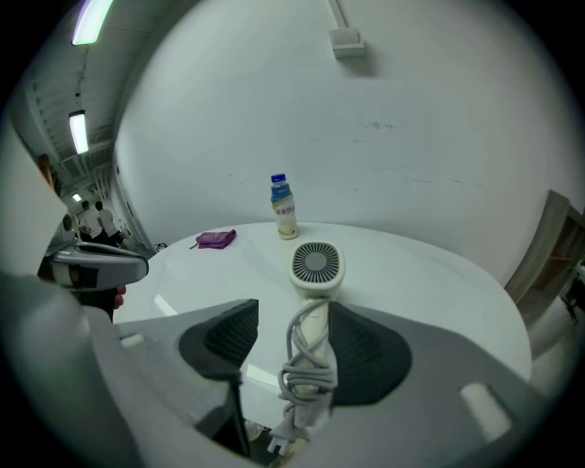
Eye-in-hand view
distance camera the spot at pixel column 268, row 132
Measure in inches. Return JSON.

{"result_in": 16.6}

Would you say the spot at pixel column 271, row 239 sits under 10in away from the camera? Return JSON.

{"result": false}

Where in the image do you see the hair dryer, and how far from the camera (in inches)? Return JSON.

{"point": [316, 267], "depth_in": 6.2}

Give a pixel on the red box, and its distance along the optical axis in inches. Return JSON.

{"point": null, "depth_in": null}

